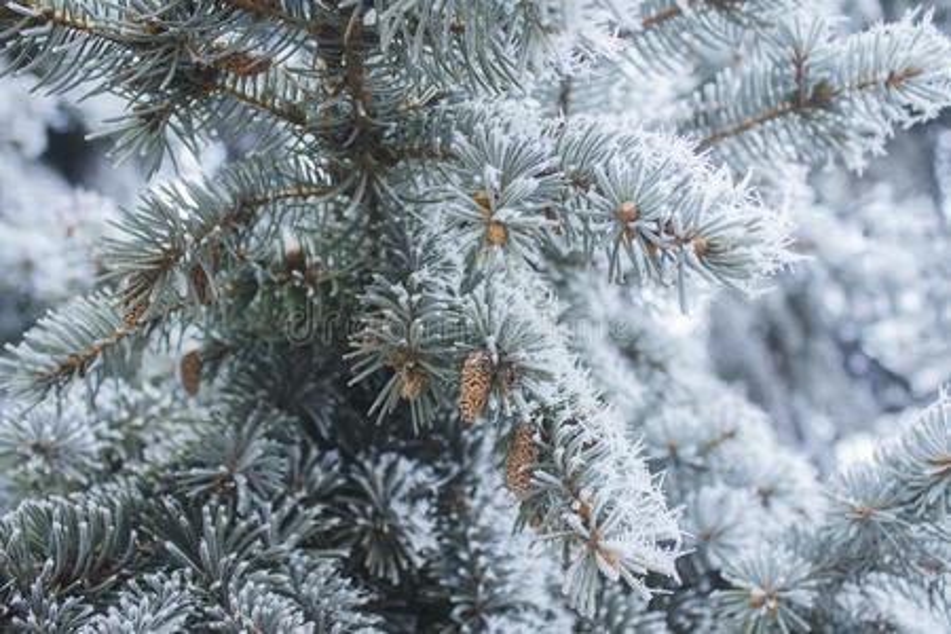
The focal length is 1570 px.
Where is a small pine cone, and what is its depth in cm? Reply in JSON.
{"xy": [520, 461], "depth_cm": 63.4}
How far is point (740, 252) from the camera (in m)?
0.598
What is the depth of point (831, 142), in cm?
81.7
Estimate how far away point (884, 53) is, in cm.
76.9
